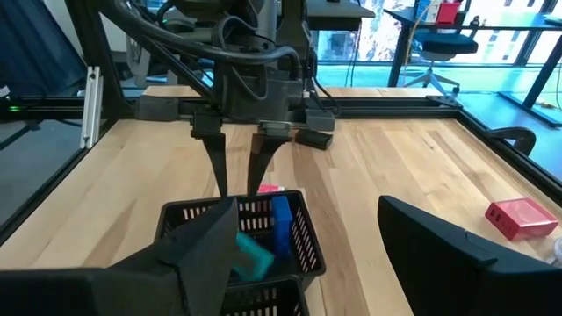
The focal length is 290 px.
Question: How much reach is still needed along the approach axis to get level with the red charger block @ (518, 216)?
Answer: 20.2 cm

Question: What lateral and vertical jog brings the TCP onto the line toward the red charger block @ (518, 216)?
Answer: right 27.3 cm, down 13.2 cm

